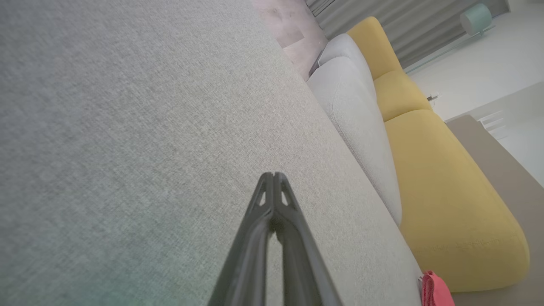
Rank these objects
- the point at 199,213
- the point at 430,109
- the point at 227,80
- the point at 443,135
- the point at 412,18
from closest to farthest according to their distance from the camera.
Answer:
the point at 199,213 < the point at 227,80 < the point at 443,135 < the point at 430,109 < the point at 412,18

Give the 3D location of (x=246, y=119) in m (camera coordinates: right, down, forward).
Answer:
(-0.023, -0.040, 0.193)

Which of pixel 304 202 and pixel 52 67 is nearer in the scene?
pixel 52 67

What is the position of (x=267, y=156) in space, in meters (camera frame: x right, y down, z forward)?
(-0.004, -0.006, 0.197)

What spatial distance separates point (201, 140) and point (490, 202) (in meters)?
1.015

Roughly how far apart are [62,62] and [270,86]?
7.44 inches

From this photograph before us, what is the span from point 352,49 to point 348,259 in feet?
6.546

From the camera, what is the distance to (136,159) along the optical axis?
0.116 meters

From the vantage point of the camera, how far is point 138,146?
0.390ft

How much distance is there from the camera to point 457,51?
2426 millimetres

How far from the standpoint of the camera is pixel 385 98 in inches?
72.04

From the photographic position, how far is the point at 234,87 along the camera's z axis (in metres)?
0.198

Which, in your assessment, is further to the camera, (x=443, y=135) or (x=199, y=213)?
(x=443, y=135)

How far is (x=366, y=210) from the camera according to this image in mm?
334

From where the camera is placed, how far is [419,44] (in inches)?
112.91

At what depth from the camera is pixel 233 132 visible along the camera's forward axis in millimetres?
176

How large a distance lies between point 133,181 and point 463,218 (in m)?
0.975
